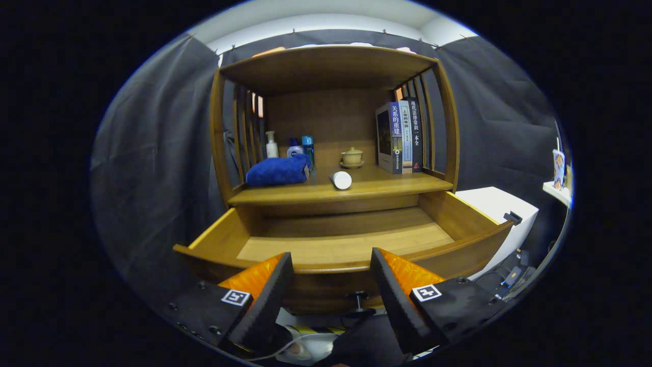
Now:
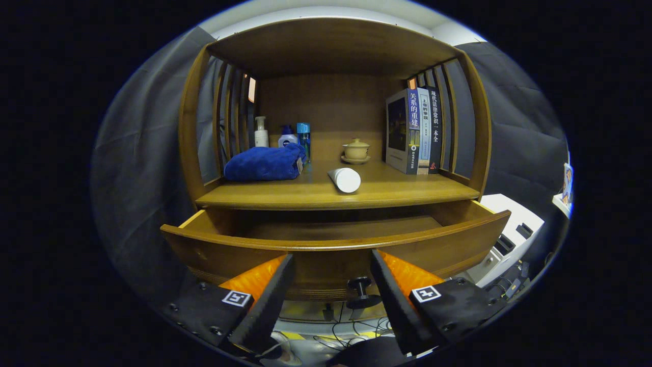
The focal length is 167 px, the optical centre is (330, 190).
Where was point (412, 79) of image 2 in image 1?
[398, 89]
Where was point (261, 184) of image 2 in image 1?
[278, 187]
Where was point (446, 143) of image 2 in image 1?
[426, 145]
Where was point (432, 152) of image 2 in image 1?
[414, 154]
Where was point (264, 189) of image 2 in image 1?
[281, 190]
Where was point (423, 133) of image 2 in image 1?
[405, 139]
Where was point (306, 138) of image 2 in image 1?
[310, 149]
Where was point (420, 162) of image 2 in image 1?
[404, 163]
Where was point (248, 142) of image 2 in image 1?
[261, 154]
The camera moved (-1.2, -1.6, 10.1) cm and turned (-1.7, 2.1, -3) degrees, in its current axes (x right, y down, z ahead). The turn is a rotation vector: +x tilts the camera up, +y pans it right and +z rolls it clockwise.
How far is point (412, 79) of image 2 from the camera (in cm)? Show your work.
In image 1: (398, 89)
Lens distortion: too large to triangulate
Depth ≈ 40.5 cm
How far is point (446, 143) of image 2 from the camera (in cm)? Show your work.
In image 1: (426, 145)
Lens distortion: too large to triangulate
Depth ≈ 34.1 cm
